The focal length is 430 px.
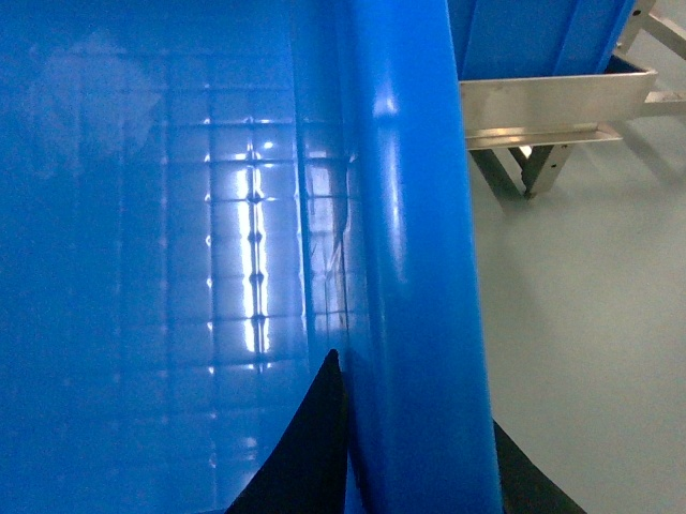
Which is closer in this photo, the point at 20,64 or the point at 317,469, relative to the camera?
the point at 317,469

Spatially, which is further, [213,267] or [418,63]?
[213,267]

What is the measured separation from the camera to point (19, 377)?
0.193m

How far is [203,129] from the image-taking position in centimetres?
22.4

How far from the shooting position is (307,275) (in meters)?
0.212

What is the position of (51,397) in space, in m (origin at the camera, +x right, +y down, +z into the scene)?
(-0.134, 0.060, 0.192)

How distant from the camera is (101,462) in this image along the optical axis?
0.619 feet

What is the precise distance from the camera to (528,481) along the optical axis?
60 mm

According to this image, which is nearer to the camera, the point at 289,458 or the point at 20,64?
the point at 289,458

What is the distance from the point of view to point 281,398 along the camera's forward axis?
19.9cm

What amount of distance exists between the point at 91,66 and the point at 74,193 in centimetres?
7.0

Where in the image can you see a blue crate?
(535, 31)

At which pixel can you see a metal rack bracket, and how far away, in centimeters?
[547, 101], 63.1 centimeters

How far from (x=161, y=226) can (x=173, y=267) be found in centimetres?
2.2

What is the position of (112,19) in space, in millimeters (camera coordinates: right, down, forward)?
(-129, -133, 231)

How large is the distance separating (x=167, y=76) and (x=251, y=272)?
11.6 centimetres

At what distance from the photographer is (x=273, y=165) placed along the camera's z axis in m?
0.221

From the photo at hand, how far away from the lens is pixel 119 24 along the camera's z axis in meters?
0.232

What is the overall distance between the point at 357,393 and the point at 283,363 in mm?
134
